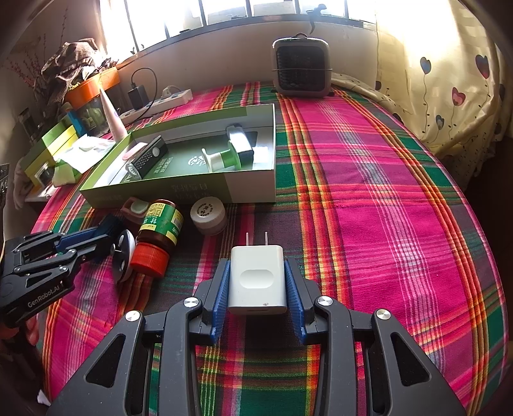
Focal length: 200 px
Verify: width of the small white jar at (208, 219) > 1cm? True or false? true
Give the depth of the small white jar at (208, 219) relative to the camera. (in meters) 0.142m
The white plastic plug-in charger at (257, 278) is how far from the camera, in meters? 0.107m
